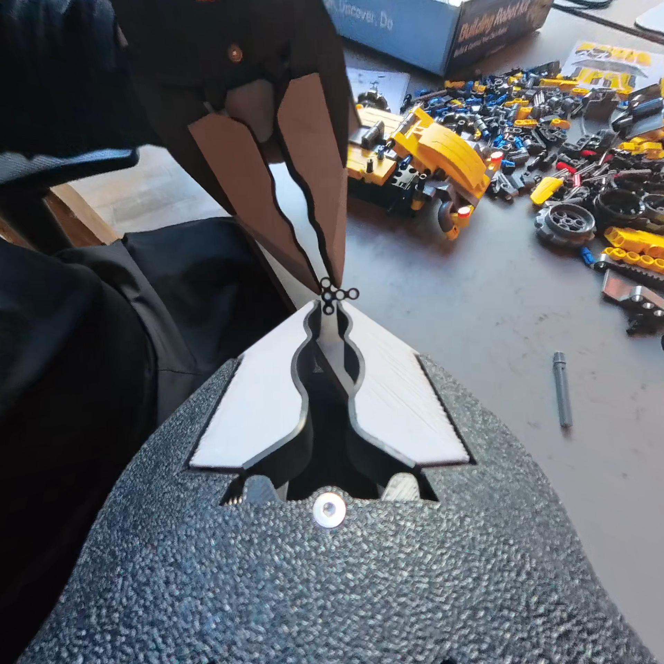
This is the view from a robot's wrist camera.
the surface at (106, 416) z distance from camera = 20.8 centimetres
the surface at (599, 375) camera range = 16.2 centimetres
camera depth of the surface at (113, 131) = 22.8 centimetres
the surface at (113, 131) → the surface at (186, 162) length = 16.9 centimetres
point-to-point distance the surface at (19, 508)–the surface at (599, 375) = 34.3 centimetres
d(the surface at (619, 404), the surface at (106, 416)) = 33.3 centimetres
